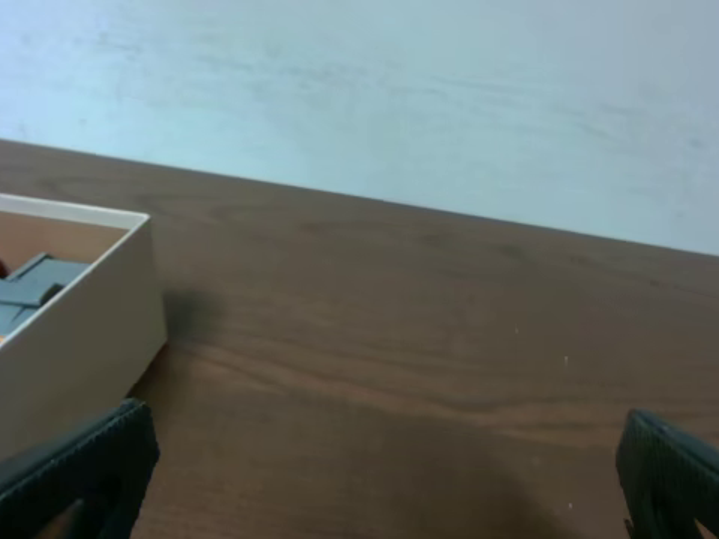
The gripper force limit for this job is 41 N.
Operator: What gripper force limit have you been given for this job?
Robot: The gripper force limit is 41 N.
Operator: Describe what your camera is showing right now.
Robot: A brown wood-grain surface against a pale bluish-white background, with a white-rimmed open box holding grey items at the left and dark gripper fingers at the lower corners.
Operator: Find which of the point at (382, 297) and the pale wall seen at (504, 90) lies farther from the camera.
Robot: The pale wall seen at (504, 90) is further.
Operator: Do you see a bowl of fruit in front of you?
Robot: No, there isn't one.
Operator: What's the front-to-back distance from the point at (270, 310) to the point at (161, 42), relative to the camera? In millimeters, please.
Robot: About 157 millimeters further away.
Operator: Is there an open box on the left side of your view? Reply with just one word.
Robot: Yes
